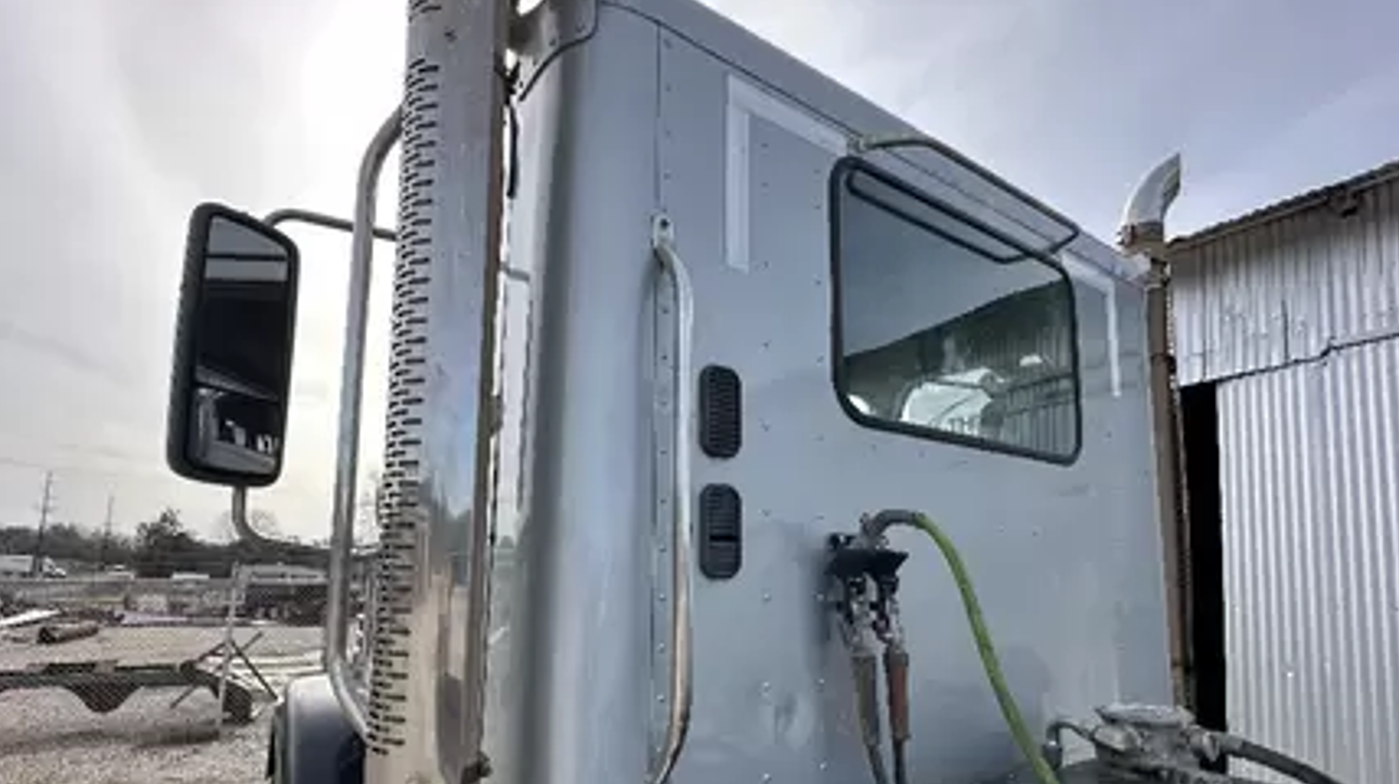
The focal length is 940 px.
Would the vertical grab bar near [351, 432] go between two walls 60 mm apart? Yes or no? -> yes
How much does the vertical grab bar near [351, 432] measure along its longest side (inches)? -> 44.1 in, roughly.
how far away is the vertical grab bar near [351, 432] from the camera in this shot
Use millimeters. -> 1689 mm, roughly.
